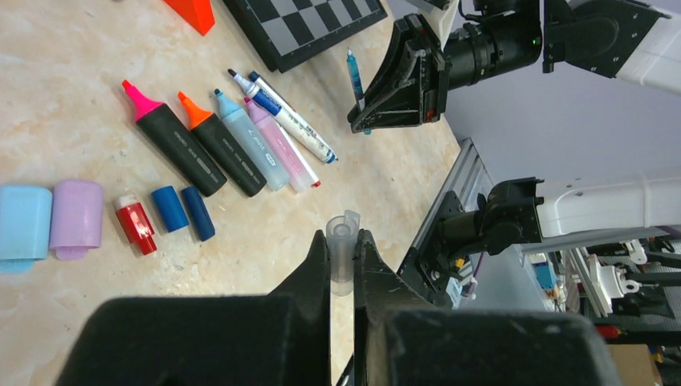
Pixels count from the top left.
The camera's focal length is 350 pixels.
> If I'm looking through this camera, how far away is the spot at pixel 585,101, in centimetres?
63.6
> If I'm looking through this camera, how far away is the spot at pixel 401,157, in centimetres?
52.6
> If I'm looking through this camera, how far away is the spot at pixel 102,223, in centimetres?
20.8
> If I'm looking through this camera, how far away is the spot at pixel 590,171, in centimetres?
69.1
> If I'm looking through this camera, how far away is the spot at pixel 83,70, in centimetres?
23.4
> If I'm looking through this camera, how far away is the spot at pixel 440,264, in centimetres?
50.0
